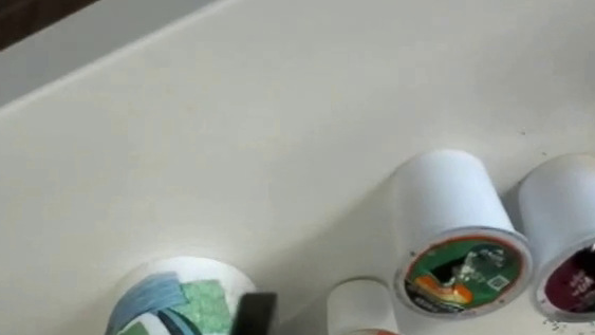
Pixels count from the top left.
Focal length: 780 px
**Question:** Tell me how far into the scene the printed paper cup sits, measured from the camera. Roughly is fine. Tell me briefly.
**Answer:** About 283 mm.

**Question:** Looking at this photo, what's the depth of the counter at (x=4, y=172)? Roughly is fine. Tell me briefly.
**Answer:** I'd say 267 mm.

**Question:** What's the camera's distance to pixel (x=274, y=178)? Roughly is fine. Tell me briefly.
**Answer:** Maybe 276 mm.

